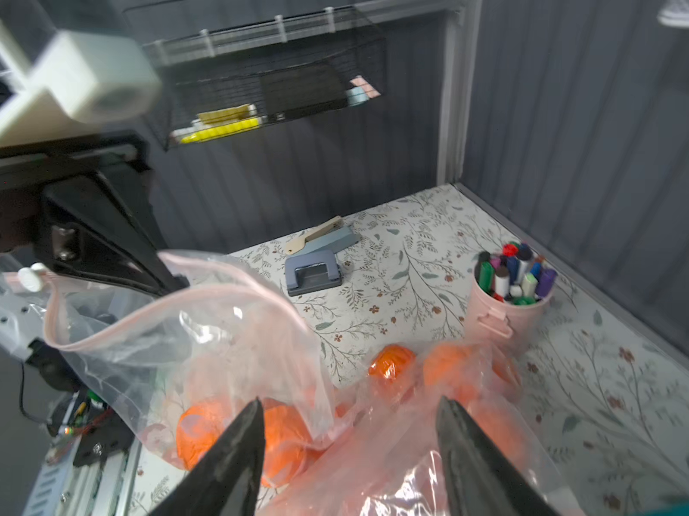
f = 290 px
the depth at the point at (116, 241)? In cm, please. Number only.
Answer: 16.6
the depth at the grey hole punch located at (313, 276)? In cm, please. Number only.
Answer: 57.6
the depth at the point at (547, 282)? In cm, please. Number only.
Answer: 33.4
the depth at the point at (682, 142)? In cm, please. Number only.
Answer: 33.3
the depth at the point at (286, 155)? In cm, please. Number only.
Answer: 65.2
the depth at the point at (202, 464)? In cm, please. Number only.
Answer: 7.0
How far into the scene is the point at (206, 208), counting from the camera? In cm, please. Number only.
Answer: 67.1
